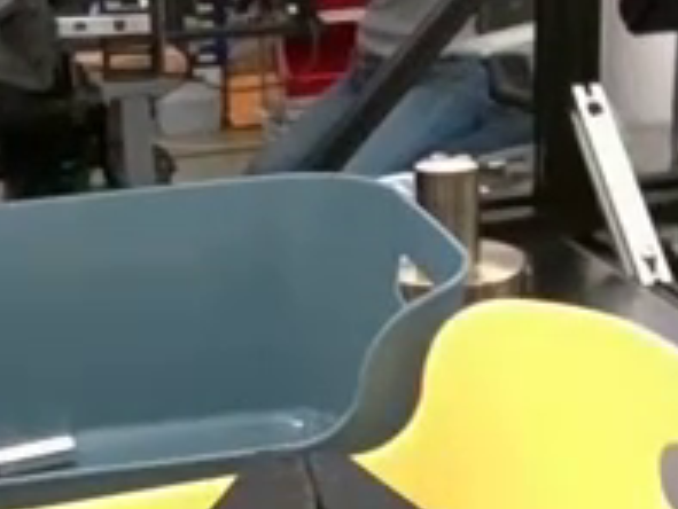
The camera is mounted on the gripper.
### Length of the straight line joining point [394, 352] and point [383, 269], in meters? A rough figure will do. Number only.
0.15

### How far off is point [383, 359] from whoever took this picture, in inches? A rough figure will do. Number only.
14

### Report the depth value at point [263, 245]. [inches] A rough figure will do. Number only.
21

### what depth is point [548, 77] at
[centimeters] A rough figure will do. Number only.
80

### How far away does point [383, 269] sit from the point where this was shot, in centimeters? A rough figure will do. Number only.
50

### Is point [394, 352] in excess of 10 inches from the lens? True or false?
True.

